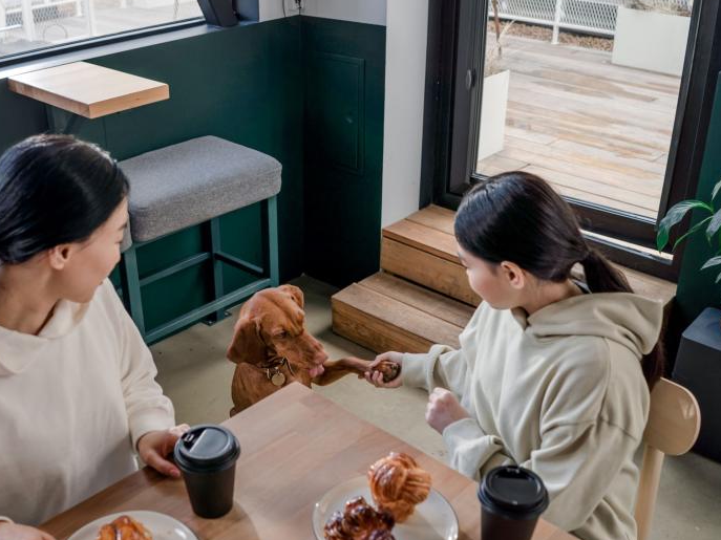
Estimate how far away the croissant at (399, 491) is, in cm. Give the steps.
Endpoints: (374, 461), (419, 505)
Physical size ~ 8.7 cm
Apparent size = sqrt((419 - 374)**2 + (505 - 461)**2) = 63 px
Focal length ~ 900 px
Depth = focal length * physical size / apparent size = 900 * 8.7 / 63 = 124.3 cm
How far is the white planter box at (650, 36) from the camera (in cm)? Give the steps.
Endpoints: (614, 35), (686, 46)
Physical size ~ 26.9 cm
Apparent size = sqrt((686 - 614)**2 + (46 - 35)**2) = 73 px
Depth = focal length * physical size / apparent size = 900 * 26.9 / 73 = 331.6 cm
